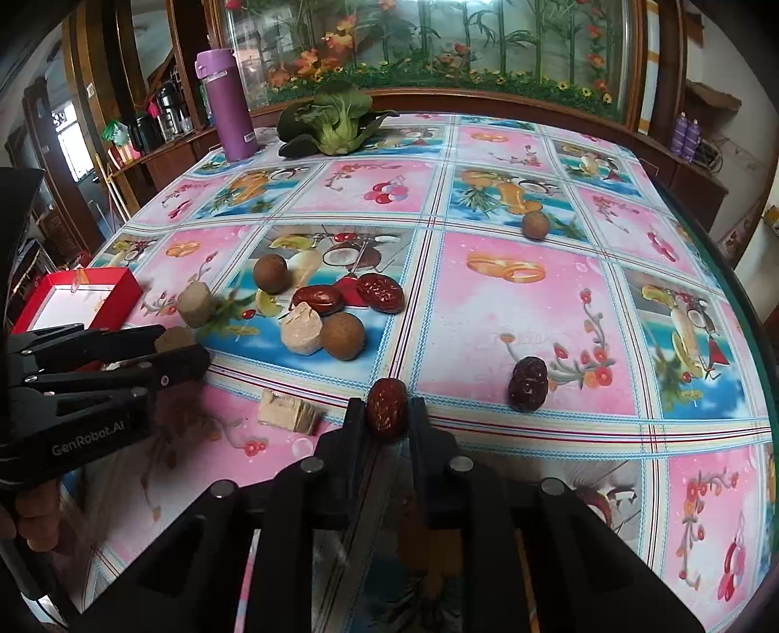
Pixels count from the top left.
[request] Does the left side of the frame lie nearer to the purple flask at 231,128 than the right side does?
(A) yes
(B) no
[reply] (A)
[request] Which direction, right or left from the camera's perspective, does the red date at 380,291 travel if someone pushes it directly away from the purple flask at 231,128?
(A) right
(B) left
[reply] (A)
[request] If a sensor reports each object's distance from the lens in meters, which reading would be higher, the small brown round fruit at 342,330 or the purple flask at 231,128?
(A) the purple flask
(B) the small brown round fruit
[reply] (A)
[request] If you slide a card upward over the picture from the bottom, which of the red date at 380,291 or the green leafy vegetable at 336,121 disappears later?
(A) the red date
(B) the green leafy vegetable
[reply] (B)
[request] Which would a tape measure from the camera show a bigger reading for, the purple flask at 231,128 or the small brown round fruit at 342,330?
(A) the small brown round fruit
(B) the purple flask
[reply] (B)
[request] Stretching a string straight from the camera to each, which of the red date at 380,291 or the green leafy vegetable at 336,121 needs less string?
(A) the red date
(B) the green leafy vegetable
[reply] (A)
